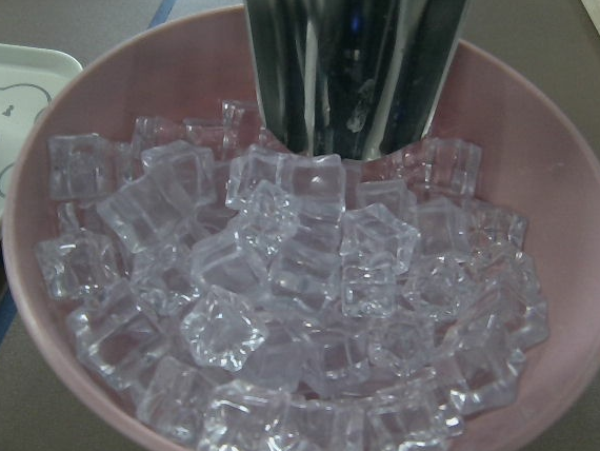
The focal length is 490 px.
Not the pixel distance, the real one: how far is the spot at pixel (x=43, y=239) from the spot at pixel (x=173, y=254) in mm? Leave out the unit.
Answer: 42
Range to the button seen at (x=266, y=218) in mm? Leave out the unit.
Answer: Button not visible
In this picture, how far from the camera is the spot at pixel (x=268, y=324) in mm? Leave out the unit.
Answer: 167
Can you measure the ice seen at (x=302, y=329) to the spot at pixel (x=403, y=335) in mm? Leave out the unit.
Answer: 39
